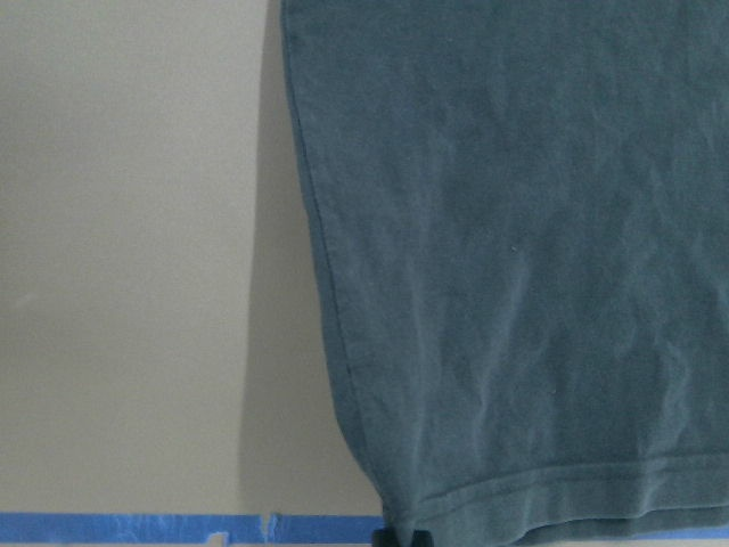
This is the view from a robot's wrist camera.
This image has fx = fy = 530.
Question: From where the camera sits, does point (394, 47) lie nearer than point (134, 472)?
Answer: no

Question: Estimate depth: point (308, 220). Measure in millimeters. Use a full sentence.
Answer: From the viewpoint of this photo, point (308, 220) is 197 mm away.

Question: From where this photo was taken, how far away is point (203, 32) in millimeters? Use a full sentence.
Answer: In camera coordinates, point (203, 32) has a depth of 211 mm.

